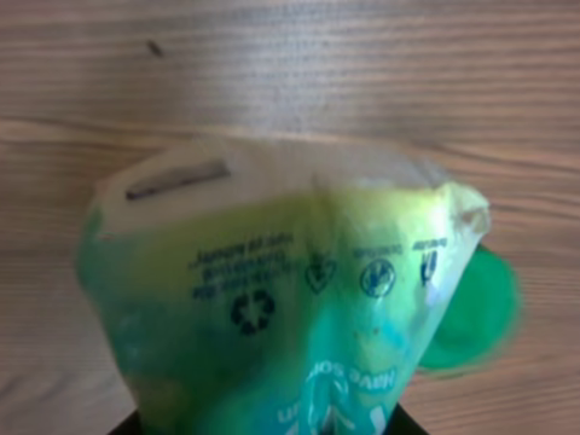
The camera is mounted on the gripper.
Operator: Find the distance between the surface at (453, 22) and the surface at (487, 99).
Robot: 5.1cm
Operator: how about the surface at (547, 207), is it farther than 36cm from the camera
Yes or no?
Robot: No
Operator: What's the depth of the surface at (487, 99) in this frame?
Robot: 24.4cm
Operator: Looking from the camera, how much further away is the surface at (569, 216) than the surface at (256, 125)?
Robot: 5.9cm
Operator: If I'm looking through this camera, how far away is the surface at (453, 22)?
Robot: 22.6cm
